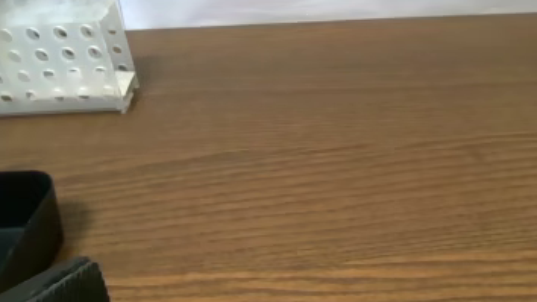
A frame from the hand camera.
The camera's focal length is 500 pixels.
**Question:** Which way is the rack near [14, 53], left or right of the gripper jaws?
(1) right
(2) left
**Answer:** (2)

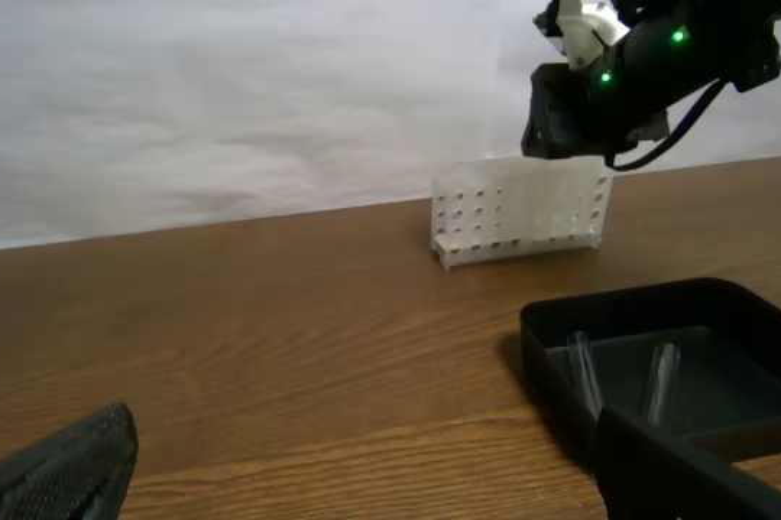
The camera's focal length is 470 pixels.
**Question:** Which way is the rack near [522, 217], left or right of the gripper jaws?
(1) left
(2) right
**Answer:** (2)

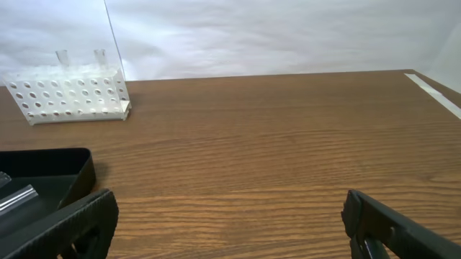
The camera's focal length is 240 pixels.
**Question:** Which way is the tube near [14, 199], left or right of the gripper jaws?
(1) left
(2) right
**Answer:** (1)

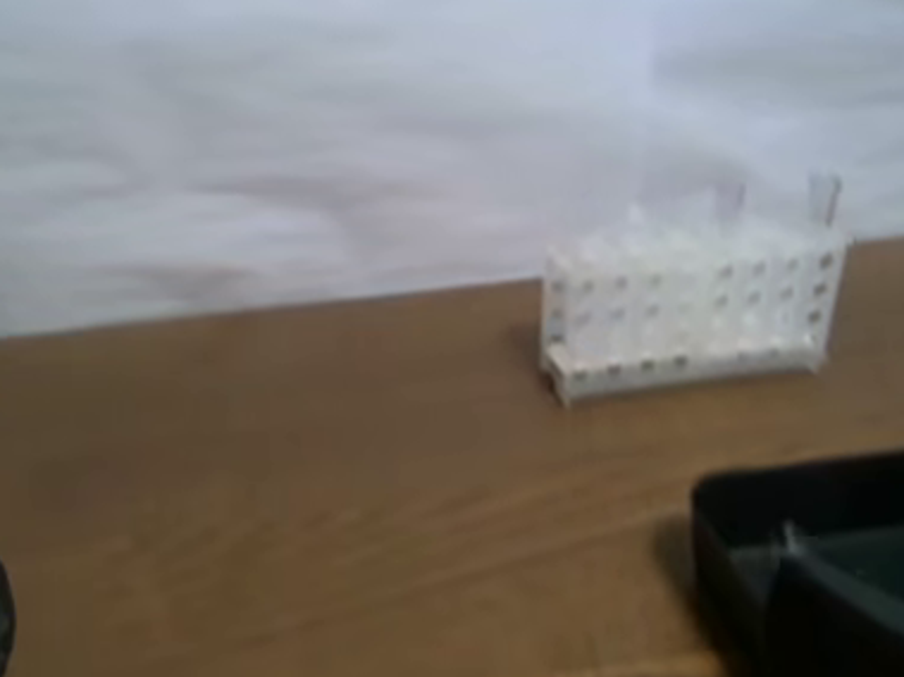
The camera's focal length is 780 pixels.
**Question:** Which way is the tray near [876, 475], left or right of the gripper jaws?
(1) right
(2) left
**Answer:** (1)

